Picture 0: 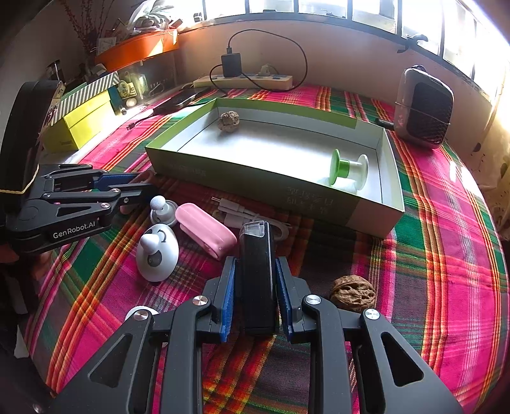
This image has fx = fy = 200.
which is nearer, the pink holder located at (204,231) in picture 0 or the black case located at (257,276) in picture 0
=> the black case
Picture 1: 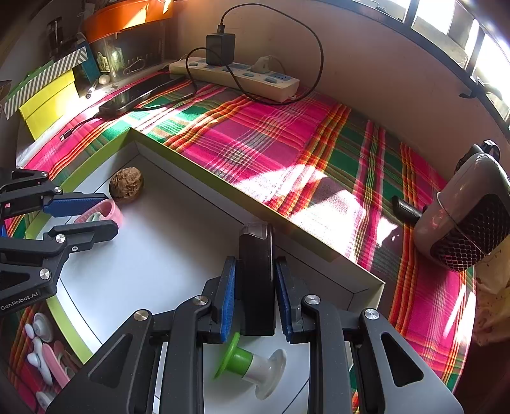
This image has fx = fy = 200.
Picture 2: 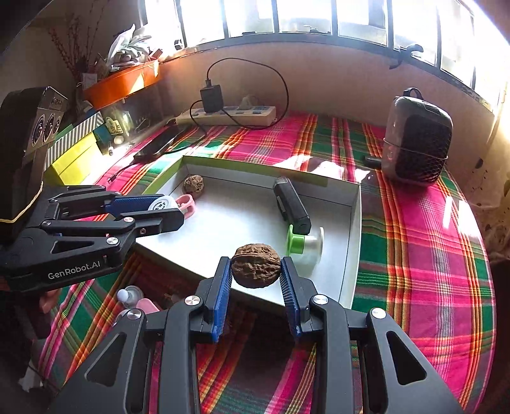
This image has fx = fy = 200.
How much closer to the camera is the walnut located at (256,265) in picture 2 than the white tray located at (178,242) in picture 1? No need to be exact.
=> 1 inch
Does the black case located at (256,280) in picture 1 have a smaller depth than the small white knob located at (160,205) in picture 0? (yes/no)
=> yes
